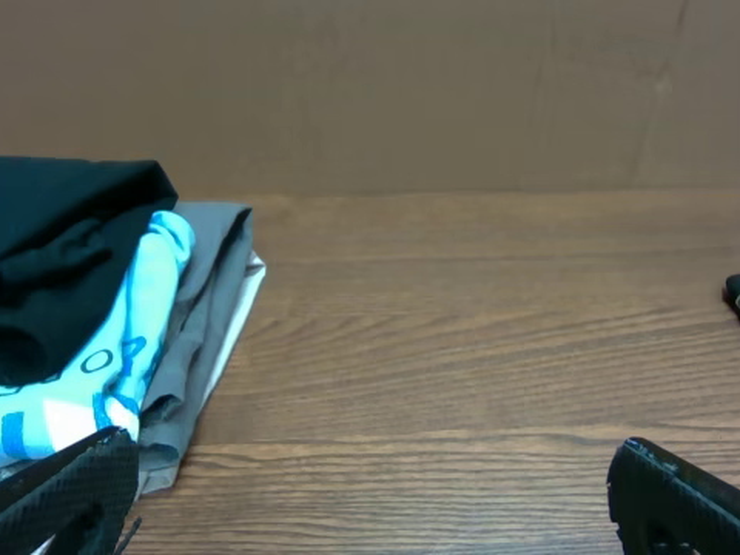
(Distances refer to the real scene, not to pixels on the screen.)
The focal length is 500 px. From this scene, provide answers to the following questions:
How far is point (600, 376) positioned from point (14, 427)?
1.118 feet

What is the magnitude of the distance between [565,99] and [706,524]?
57.6 cm

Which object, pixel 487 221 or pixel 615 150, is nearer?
pixel 487 221

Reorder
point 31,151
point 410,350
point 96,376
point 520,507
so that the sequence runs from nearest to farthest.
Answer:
point 96,376
point 520,507
point 410,350
point 31,151

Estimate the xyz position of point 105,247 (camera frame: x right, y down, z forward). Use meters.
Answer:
(-0.151, -0.017, 0.287)

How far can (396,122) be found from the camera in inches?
22.43

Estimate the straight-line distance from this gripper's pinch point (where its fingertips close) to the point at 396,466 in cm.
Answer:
20.7

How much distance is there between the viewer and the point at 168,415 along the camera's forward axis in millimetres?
267

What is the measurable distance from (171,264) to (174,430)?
10.6 centimetres

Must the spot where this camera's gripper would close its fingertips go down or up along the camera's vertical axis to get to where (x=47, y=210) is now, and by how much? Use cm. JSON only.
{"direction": "up", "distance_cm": 7.3}

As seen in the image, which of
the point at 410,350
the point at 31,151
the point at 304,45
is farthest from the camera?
the point at 31,151

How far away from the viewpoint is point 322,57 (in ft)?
1.728

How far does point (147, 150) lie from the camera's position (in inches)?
22.60

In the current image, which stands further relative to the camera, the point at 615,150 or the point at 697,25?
the point at 615,150

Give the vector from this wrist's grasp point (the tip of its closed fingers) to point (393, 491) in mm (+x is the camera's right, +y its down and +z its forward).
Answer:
(12, 83, 179)

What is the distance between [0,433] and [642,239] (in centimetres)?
54.8

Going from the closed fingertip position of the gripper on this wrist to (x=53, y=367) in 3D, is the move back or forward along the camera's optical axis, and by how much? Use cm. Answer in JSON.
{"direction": "forward", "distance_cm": 13.8}

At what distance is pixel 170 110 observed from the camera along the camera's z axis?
0.549m

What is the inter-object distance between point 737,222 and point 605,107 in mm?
198

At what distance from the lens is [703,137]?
599mm

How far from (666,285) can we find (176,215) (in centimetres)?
41.6

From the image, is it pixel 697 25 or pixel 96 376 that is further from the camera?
pixel 697 25

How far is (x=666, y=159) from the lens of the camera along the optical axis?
612mm

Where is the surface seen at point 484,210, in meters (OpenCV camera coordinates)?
(0.132, -0.077, 0.577)

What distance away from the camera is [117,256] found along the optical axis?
0.968ft

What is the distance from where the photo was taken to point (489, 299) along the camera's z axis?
16.81 inches

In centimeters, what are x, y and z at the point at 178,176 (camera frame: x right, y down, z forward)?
(-22.7, -11.9, 59.4)
